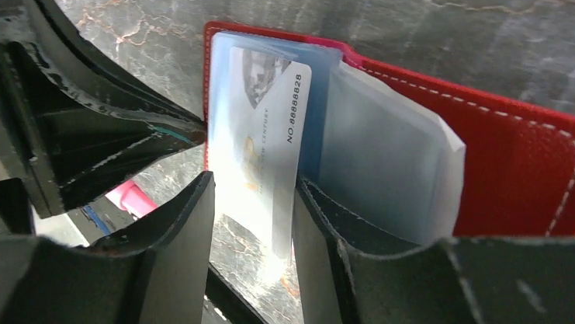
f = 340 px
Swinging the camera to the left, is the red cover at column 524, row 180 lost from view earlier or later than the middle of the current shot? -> earlier
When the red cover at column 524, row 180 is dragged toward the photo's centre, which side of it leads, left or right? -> left
